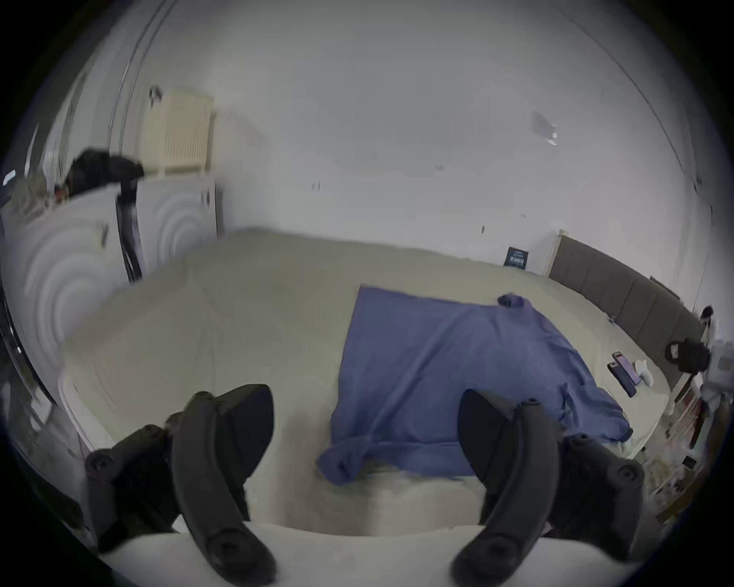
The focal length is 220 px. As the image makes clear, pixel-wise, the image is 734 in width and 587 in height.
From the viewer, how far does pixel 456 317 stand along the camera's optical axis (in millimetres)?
507

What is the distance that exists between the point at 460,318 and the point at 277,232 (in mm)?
984

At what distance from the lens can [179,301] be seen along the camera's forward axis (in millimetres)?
411

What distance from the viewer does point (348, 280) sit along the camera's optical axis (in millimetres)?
639

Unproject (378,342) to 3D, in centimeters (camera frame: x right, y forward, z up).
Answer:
(2.1, 40.6, -9.2)

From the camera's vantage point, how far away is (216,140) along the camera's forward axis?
893 mm

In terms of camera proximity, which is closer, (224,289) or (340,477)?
(340,477)

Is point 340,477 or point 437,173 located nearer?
point 340,477

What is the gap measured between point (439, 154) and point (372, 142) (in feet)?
1.171

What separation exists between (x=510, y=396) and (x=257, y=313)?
531 mm

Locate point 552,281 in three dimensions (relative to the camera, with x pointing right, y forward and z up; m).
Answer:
(1.171, 1.042, 0.080)

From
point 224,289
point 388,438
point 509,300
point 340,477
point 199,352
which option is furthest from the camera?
point 509,300

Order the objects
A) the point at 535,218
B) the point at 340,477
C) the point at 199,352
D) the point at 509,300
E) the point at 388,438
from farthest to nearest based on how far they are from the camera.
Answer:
1. the point at 535,218
2. the point at 509,300
3. the point at 199,352
4. the point at 388,438
5. the point at 340,477

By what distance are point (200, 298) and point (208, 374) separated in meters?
0.263

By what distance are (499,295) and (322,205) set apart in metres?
0.967

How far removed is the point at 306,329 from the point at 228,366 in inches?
6.57

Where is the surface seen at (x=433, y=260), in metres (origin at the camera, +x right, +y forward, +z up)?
(0.315, 0.994, 0.164)

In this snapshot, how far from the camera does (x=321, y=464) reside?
0.199 metres

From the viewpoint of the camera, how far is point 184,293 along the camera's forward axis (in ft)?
1.459

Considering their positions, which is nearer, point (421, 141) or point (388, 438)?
point (388, 438)

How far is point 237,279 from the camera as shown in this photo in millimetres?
549

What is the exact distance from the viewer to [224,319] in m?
0.394

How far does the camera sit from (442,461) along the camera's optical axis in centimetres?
21.4
